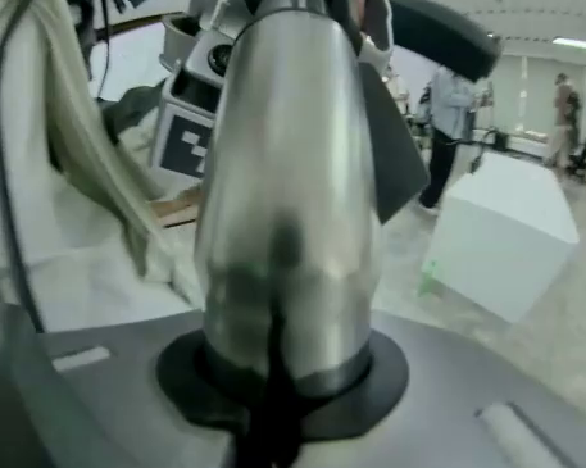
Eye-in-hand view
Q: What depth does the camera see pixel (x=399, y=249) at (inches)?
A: It's about 51.6 in away.
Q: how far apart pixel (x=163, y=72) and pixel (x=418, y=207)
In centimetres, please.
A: 227.4 cm or so.
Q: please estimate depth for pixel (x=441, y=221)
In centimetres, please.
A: Around 88.5 cm.
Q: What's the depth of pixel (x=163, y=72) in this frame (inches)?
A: I'd say 26.1 in.
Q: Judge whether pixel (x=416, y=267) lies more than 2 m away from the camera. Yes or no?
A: no
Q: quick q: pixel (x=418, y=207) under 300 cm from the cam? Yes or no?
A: yes
